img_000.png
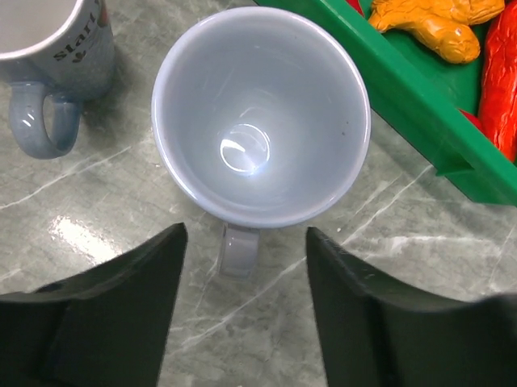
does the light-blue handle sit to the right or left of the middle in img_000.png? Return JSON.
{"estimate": "left"}
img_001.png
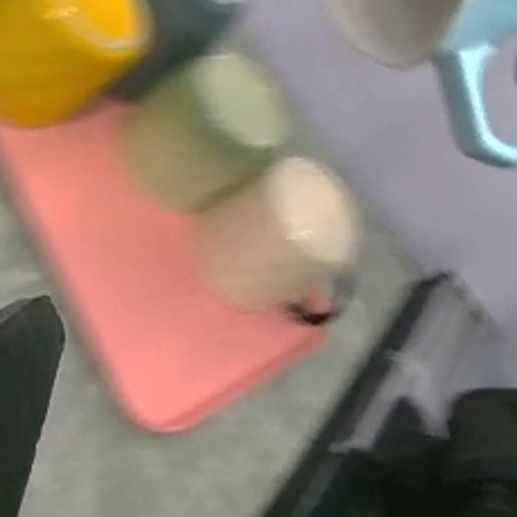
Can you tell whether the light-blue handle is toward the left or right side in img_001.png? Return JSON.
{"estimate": "right"}
